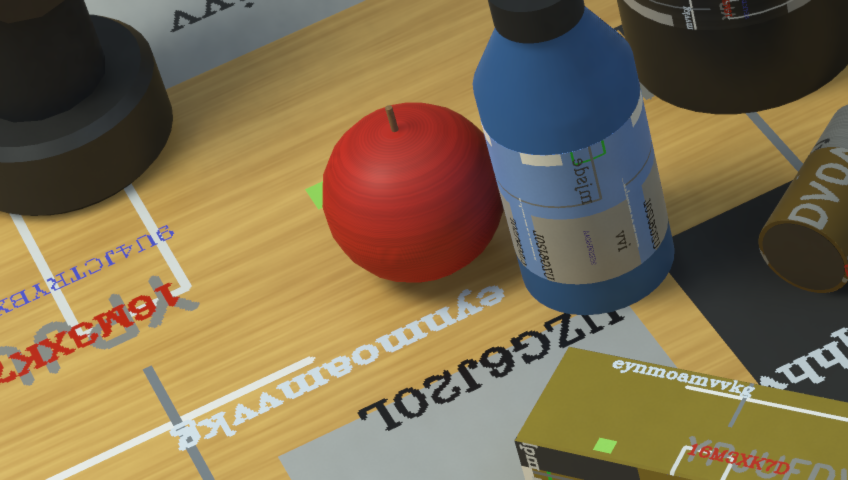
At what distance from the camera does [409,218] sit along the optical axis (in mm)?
987

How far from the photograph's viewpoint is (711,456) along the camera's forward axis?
88.8cm

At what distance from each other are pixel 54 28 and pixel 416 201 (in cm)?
16.6

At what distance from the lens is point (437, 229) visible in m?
0.990

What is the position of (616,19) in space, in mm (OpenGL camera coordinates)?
(73, 84, -1110)

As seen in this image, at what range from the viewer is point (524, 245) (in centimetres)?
98.8

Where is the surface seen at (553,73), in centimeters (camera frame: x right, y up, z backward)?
(4.1, 5.3, -93.5)

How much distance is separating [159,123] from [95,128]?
0.110ft

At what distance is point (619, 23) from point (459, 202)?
15.1 centimetres

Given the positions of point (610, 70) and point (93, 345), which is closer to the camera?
point (610, 70)

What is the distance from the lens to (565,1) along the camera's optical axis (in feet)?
3.034

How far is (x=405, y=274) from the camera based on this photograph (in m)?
1.003

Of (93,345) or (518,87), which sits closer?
(518,87)

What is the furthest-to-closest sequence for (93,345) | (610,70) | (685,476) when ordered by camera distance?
(93,345) > (610,70) > (685,476)

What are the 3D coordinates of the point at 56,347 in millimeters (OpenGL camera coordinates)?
(-131, -38, -1043)

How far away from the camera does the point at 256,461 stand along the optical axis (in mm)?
980

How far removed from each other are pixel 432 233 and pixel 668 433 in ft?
0.432

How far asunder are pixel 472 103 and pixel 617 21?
66 mm

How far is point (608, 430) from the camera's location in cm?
90.5

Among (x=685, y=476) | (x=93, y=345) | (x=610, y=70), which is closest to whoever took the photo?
(x=685, y=476)

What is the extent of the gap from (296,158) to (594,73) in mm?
185

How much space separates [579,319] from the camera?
3.269 ft
